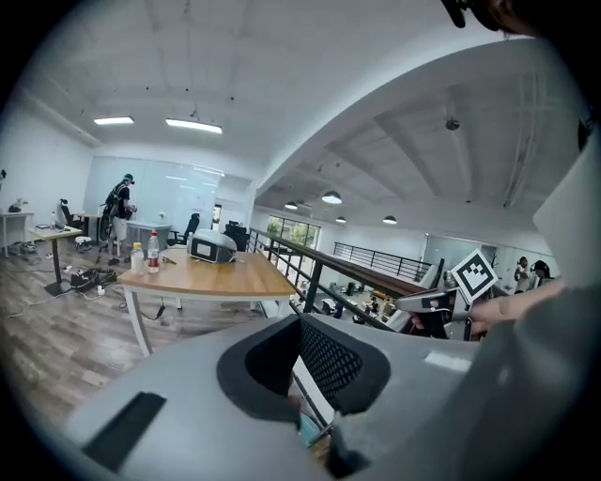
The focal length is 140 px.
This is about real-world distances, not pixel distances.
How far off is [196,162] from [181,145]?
0.716 metres

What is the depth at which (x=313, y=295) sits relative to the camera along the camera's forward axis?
3.528 ft

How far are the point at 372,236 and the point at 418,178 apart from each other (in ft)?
11.620

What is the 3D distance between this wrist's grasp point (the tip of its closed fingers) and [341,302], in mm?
792

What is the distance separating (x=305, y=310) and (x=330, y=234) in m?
7.110

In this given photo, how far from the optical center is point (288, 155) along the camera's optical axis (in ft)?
6.173

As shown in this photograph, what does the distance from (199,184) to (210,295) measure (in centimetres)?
381.0

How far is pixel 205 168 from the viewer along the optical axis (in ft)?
10.298

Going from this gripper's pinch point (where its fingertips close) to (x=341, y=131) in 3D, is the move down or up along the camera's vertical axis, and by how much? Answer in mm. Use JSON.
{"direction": "up", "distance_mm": 1108}

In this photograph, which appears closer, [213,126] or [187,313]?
[187,313]

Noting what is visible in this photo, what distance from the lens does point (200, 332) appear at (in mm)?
1100

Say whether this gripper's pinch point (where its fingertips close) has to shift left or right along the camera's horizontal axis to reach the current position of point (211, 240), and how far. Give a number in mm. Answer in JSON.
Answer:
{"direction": "left", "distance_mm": 688}

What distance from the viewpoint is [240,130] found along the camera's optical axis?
9.837ft

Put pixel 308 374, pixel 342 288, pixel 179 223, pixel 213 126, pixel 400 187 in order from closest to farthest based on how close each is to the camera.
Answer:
pixel 308 374, pixel 213 126, pixel 179 223, pixel 400 187, pixel 342 288

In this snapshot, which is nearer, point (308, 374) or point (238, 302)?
point (308, 374)

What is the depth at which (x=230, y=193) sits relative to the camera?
17.516 feet

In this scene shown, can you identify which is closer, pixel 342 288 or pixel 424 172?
pixel 424 172

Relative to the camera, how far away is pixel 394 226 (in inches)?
222.77

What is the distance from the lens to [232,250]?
1.159 meters

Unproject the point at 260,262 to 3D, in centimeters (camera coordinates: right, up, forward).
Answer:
(-38.2, -19.4, 132.5)

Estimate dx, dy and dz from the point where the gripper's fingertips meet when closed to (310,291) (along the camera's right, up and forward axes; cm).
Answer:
(7.0, -33.7, 97.6)

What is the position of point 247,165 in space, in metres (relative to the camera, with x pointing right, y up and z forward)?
(-1.486, 2.151, 3.570)

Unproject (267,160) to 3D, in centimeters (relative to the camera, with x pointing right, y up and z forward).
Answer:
(-96.1, 237.8, 371.4)

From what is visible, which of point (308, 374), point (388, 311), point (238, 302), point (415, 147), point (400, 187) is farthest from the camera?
point (388, 311)

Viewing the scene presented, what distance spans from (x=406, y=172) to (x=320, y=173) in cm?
285.5

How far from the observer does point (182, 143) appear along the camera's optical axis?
2687 millimetres

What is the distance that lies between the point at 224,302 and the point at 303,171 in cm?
482.3
